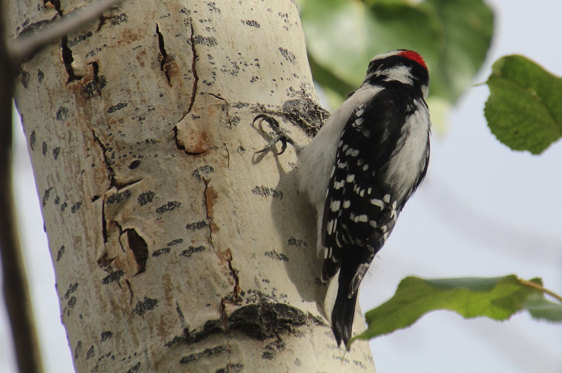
camera to the green leaf at (448, 299) distance pls
around 47.5 cm
How far is the green leaf at (448, 299) from the surface at (403, 297)?
around 2.4 cm
Which would the camera see as farther away: the surface at (403, 297) or the surface at (132, 17)?
the surface at (132, 17)
For the log: distance between the surface at (74, 144) and the surface at (227, 73)?
around 11.5 cm
